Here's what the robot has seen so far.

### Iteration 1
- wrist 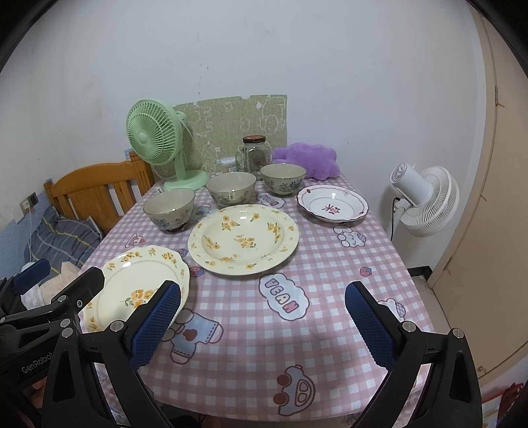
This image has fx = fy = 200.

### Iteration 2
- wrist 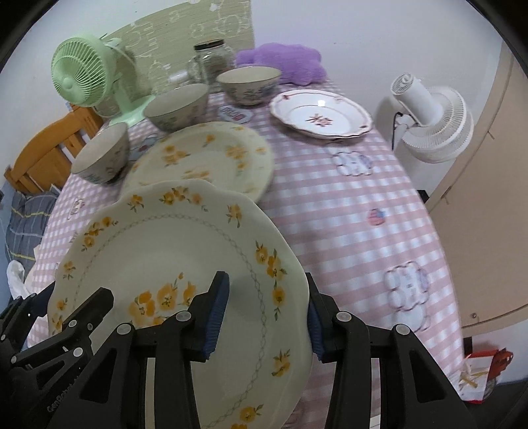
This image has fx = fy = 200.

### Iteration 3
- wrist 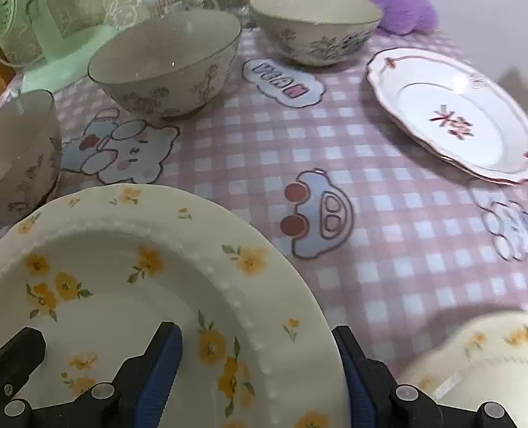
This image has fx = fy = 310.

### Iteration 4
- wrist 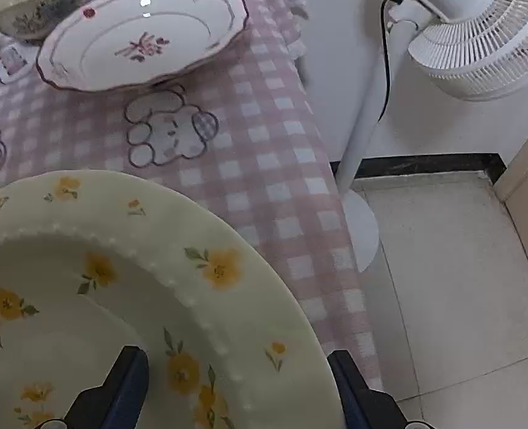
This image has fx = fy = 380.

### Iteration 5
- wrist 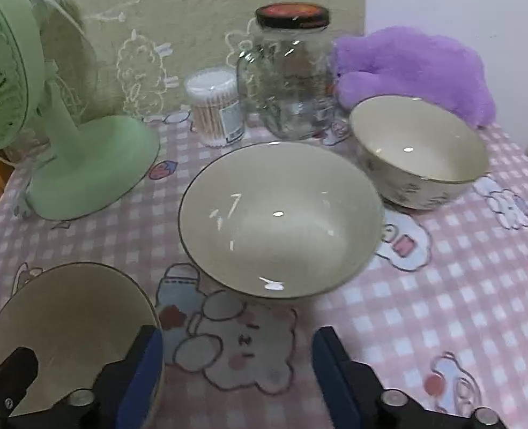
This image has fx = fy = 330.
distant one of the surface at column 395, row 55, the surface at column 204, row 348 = surface at column 395, row 55
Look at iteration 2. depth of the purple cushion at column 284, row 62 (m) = 0.364
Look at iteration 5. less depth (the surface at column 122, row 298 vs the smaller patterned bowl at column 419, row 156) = surface at column 122, row 298
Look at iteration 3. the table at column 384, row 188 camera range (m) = 0.209
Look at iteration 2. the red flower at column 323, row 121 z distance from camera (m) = 0.310
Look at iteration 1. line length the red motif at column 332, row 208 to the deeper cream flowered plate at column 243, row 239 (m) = 0.237
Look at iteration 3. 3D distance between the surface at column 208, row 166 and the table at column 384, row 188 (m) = 0.127
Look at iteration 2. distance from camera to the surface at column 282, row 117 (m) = 0.297
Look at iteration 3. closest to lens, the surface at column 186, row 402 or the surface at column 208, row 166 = surface at column 186, row 402
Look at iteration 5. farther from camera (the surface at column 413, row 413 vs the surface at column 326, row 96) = surface at column 326, row 96
